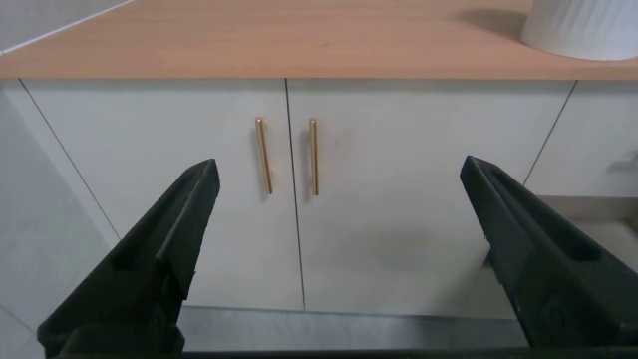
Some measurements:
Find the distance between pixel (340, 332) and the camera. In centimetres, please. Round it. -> approximately 92 cm
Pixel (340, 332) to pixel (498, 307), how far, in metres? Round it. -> approximately 0.42 m
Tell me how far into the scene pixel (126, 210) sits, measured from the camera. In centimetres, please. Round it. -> approximately 61 cm
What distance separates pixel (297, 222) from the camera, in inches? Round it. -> approximately 25 in
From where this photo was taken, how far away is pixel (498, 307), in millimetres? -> approximately 823 mm
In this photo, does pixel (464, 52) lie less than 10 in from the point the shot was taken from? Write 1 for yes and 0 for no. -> 0
